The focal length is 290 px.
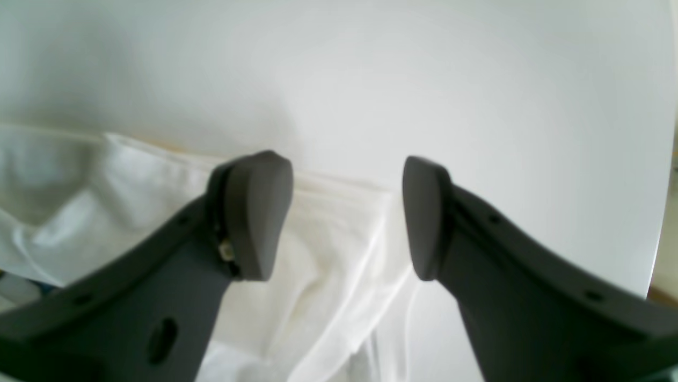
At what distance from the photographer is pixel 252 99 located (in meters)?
0.186

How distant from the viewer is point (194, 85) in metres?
0.177

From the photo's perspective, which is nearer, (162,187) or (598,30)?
(162,187)

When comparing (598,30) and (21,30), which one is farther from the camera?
(598,30)

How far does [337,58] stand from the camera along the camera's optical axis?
199mm

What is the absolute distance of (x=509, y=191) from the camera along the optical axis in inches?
9.39

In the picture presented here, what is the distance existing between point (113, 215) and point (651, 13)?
18.68 inches

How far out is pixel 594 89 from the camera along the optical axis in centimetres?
25.8

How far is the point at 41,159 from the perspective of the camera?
159mm

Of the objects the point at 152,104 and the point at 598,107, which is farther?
the point at 598,107

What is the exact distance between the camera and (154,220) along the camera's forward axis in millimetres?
165

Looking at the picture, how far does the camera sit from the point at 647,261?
0.283 metres

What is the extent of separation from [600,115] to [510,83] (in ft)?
0.333

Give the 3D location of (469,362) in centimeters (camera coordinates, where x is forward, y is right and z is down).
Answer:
(23.4, 10.5, 13.8)

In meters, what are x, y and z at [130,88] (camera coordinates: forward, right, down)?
(0.169, -0.120, -0.059)

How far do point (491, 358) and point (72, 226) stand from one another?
0.205 meters

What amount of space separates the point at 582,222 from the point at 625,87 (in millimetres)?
132

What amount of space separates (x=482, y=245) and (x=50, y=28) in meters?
0.234

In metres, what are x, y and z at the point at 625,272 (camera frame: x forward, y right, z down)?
(0.275, 0.272, 0.077)

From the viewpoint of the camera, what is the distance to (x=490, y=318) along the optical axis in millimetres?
70

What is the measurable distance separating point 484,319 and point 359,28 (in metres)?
0.195
